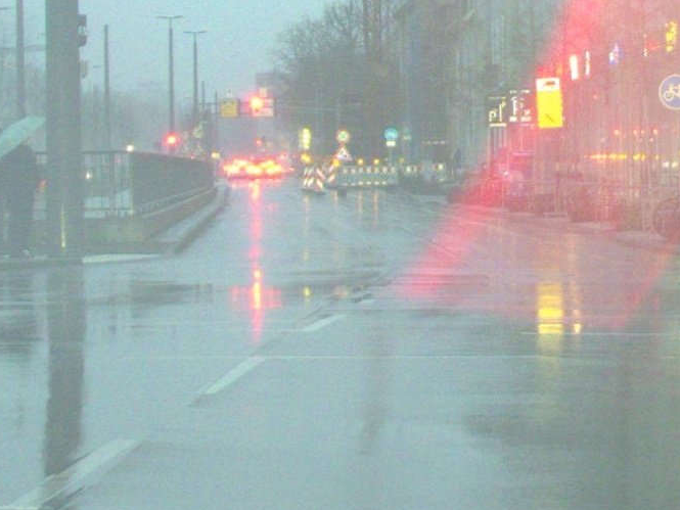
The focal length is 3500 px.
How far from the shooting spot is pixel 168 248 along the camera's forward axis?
164ft

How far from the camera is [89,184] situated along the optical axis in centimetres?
4587

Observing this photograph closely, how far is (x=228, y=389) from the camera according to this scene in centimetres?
1929

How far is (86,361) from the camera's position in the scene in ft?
150

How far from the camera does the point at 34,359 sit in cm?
4475

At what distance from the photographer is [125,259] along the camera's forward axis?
44.4m
